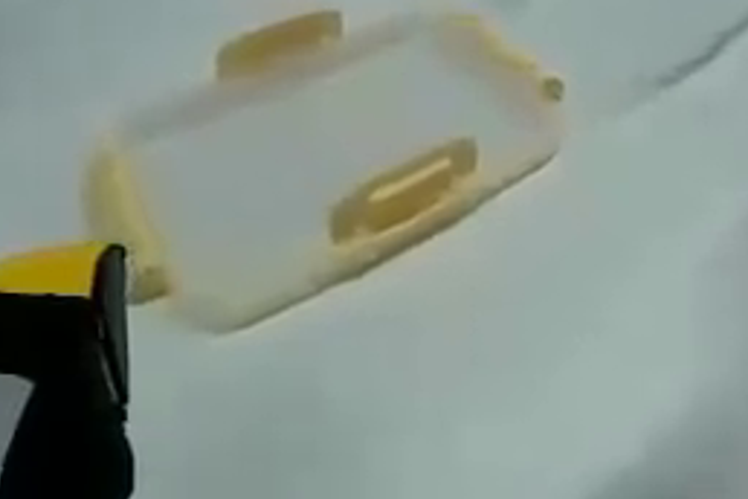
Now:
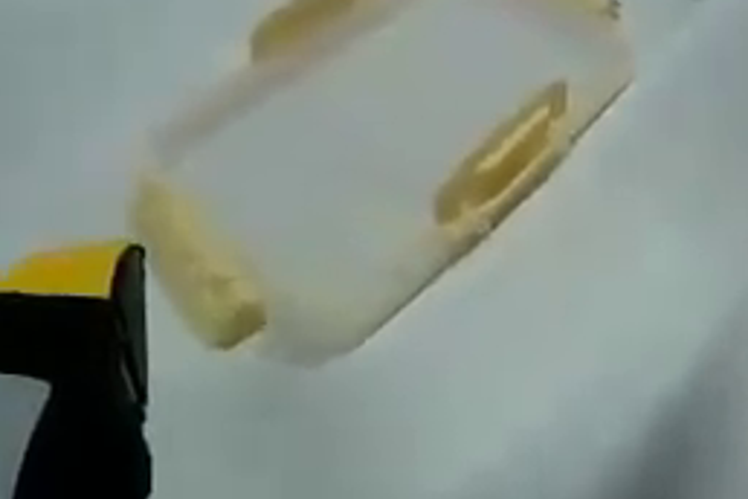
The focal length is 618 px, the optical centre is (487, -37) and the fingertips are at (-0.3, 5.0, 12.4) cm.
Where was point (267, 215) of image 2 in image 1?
[195, 206]
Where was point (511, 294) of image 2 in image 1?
[385, 318]
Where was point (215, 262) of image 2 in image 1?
[140, 234]
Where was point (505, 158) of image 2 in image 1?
[397, 195]
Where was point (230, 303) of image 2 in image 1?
[142, 268]
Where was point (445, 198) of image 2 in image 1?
[339, 219]
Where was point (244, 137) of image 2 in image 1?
[195, 140]
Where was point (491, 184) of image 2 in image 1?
[383, 216]
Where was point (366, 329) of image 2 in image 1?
[250, 317]
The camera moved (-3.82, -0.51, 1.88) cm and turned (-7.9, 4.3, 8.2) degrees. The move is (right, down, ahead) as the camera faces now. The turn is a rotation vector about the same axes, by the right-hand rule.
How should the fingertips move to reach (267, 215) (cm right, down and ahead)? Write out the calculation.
In image 1: (195, 206)
Lens distortion: too large to triangulate
Depth: about 18.5 cm
Right of the camera: about -7.3 cm
Down from the camera: about 8.4 cm
From the fingertips = (right, down, depth) - fingertips = (-7.3, 8.4, 18.5) - (-0.3, 5.0, 12.4) = (-7.0, 3.4, 6.1) cm
Between the fingers? no
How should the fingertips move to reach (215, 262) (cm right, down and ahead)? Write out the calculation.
In image 1: (140, 234)
Lens distortion: too large to triangulate
Depth: about 16.6 cm
Right of the camera: about -8.6 cm
Down from the camera: about 9.5 cm
From the fingertips = (right, down, depth) - fingertips = (-8.6, 9.5, 16.6) - (-0.3, 5.0, 12.4) = (-8.3, 4.5, 4.2) cm
Between the fingers? no
